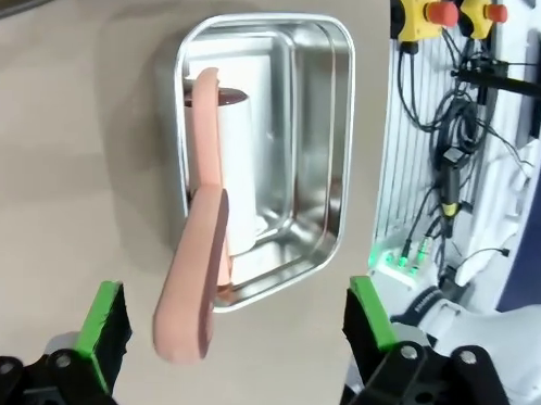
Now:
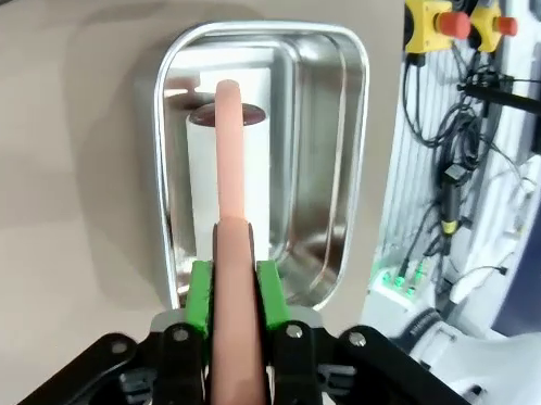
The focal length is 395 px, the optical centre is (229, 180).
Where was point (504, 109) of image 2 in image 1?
[500, 93]
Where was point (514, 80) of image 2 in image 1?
[508, 65]
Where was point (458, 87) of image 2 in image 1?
[452, 73]
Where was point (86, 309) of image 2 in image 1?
[113, 273]
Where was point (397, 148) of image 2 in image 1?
[393, 132]
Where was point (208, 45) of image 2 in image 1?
[216, 35]
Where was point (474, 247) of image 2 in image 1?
[476, 229]
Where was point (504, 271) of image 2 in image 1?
[507, 253]
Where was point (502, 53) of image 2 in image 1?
[495, 40]
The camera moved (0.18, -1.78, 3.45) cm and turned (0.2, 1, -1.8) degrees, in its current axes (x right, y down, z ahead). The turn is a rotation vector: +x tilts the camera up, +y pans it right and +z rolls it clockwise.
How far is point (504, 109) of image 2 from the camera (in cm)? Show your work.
Match in image 1: (500, 93)
Lens distortion: too large to triangulate
Depth ~ 71.7 cm
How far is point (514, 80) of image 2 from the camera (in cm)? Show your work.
Match in image 1: (508, 65)
Lens distortion: too large to triangulate
Depth ~ 71.0 cm
